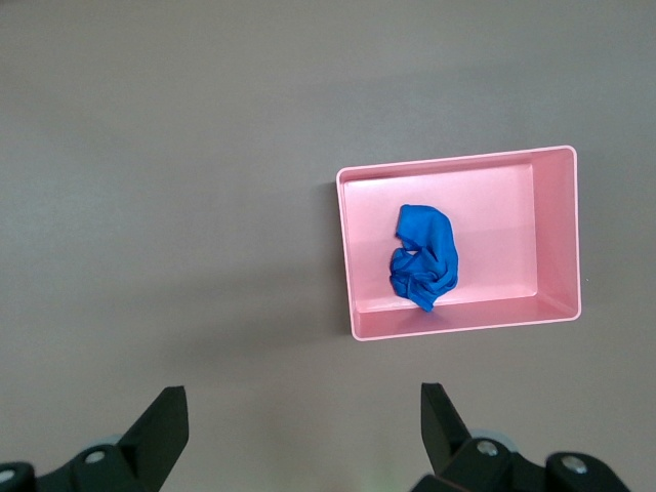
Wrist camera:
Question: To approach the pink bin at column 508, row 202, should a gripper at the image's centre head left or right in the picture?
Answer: Right.

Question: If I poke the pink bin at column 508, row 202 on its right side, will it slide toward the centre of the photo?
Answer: Yes.

